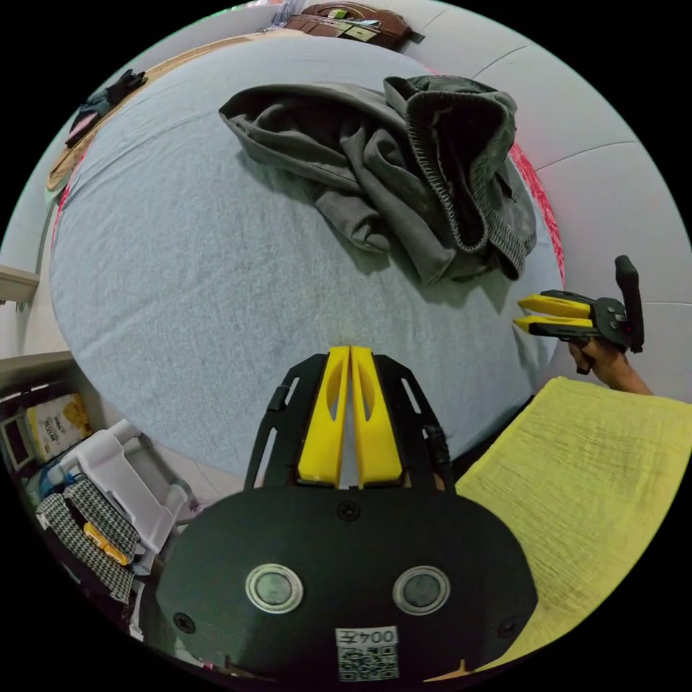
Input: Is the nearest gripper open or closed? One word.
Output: Closed
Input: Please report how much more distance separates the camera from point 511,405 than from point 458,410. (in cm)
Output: 5.1
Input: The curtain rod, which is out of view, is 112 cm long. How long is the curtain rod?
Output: The curtain rod is 112 cm long.
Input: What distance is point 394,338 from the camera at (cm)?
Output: 20.3
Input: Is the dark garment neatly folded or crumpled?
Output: Crumpled
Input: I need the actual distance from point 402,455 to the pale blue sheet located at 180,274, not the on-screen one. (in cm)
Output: 21.2
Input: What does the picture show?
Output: A fisheye view of a bed with a dark gray garment on a pale blue sheet, with a black and yellow gripper in front and a hand holding a similar one at the right.
